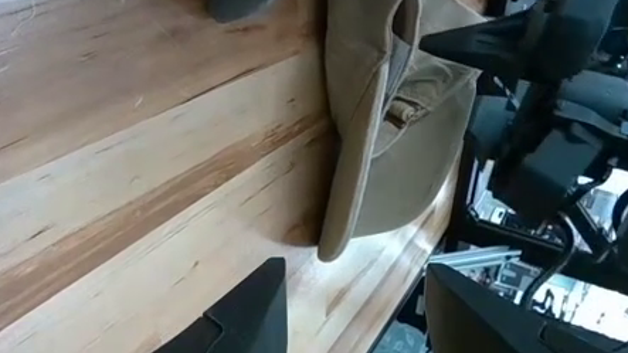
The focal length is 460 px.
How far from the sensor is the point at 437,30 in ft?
1.143

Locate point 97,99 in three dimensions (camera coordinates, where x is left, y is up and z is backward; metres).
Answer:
(0.069, 0.024, -0.149)

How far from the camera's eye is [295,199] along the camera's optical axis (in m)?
0.275

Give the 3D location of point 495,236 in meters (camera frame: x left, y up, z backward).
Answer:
(-0.275, -0.090, -0.681)

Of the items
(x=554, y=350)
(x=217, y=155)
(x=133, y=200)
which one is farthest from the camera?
(x=217, y=155)

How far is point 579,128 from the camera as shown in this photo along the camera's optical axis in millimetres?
286

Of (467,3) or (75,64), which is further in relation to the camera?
(467,3)

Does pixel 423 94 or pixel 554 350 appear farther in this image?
pixel 423 94

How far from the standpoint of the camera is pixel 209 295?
8.90 inches

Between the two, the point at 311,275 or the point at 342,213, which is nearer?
the point at 342,213

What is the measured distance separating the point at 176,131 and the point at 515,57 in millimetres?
208

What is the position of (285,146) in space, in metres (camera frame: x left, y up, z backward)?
(0.015, 0.016, -0.251)

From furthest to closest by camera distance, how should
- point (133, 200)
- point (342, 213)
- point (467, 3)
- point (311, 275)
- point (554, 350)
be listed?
point (467, 3), point (311, 275), point (342, 213), point (133, 200), point (554, 350)

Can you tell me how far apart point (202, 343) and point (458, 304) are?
4.7 centimetres

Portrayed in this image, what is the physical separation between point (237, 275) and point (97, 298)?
0.278 feet

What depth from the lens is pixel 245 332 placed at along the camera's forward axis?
0.068 m

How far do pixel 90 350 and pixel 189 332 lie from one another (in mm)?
129

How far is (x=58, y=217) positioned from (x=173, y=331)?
0.087 metres

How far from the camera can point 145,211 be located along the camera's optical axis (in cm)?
17.8

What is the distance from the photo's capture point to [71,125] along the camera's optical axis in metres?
0.144

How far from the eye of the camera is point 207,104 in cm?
19.2

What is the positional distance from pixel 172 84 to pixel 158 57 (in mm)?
12

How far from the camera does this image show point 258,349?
0.217 feet
